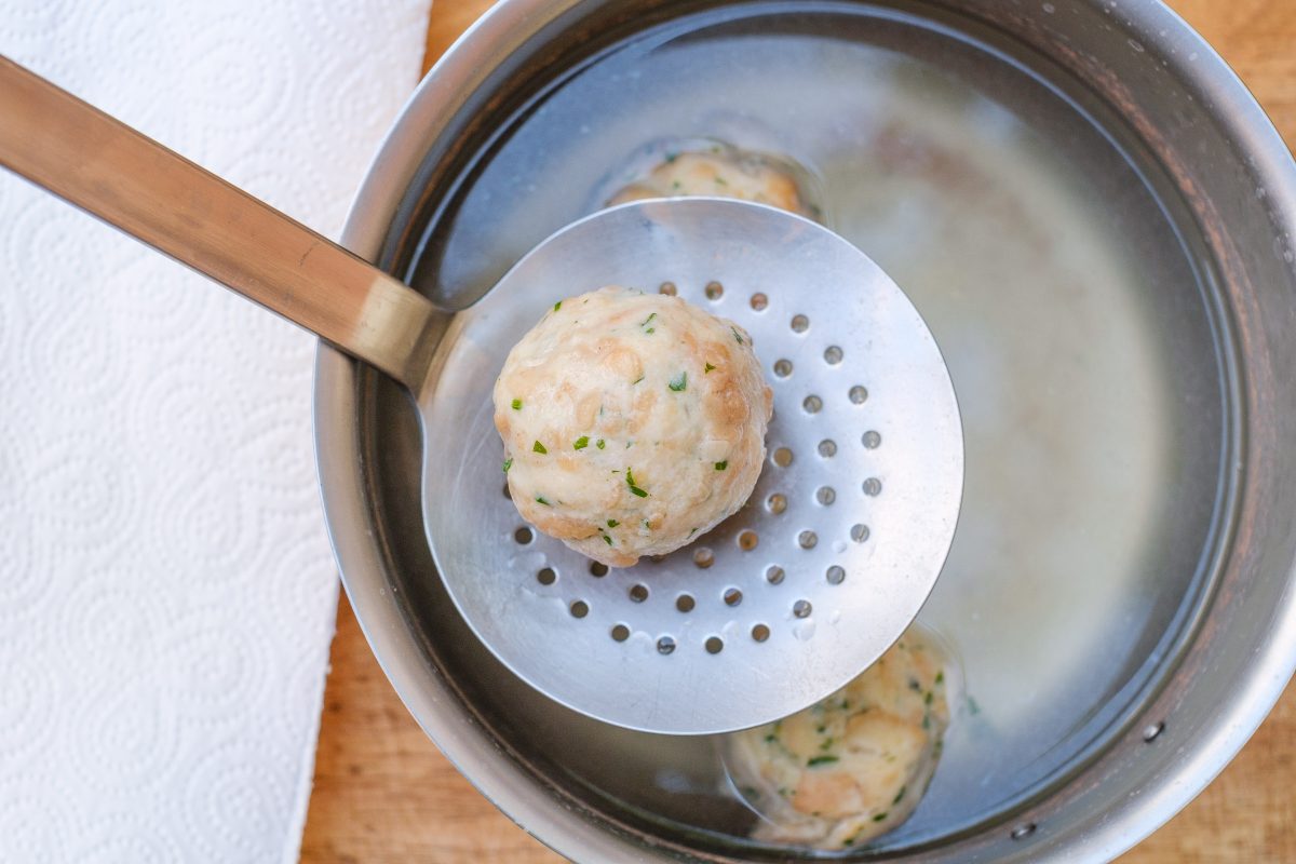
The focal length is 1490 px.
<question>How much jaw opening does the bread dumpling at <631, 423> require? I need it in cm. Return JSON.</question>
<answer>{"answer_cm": 6.0}</answer>
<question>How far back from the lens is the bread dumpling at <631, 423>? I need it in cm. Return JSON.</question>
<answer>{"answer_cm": 31.9}</answer>
